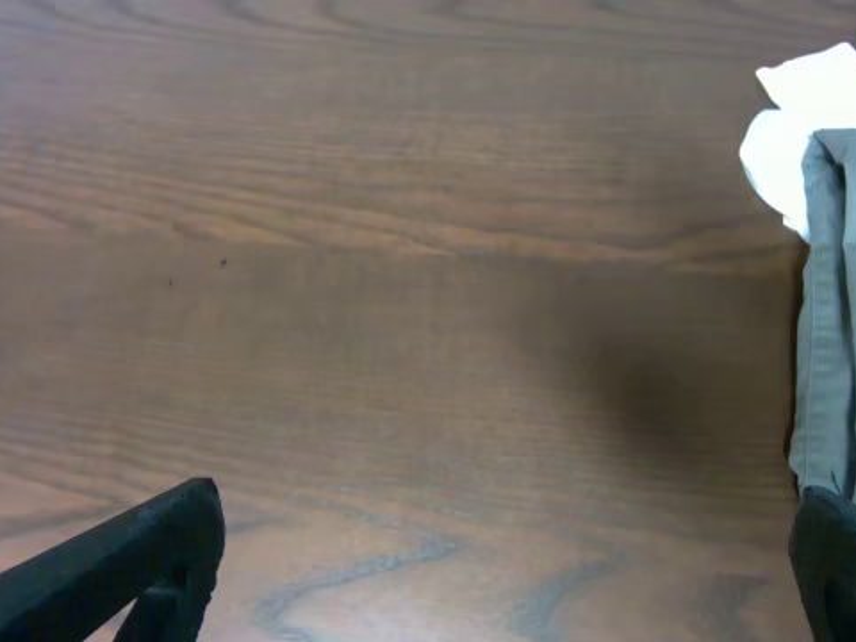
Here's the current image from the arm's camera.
### Where does the white cloth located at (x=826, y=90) lie vertically with respect to the gripper's line of approach, according to the wrist camera?
A) 49 mm up
B) 49 mm down
A) 49 mm up

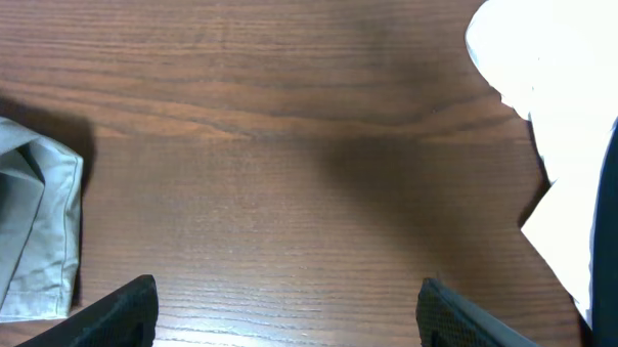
### Where does the white cloth located at (x=541, y=41) lie vertically with respect to the gripper's line of approach, according to the wrist camera?
A) 65 mm down
B) 65 mm up
B) 65 mm up

